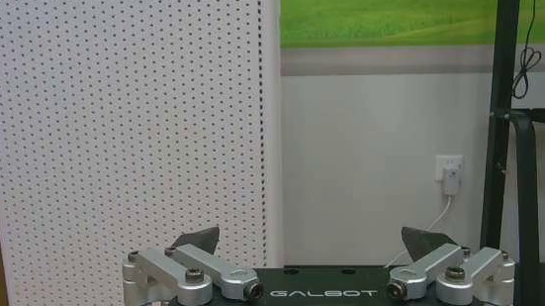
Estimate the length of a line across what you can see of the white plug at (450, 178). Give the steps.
Actual span ≈ 8.7 cm
Edge pixels: (449, 195), (452, 168)
Span in pixels = √((452 - 449)² + (195 - 168)²) = 27 px
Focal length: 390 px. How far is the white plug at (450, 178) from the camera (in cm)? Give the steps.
Distance = focal length · actual span / span in pixels = 390 · 8.7 / 27 = 125.7 cm
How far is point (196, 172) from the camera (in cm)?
72.6
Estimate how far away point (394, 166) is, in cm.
124.3
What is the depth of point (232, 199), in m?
0.734
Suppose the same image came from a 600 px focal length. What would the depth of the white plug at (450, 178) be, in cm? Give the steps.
Distance = focal length · actual span / span in pixels = 600 · 8.7 / 27 = 193.3 cm
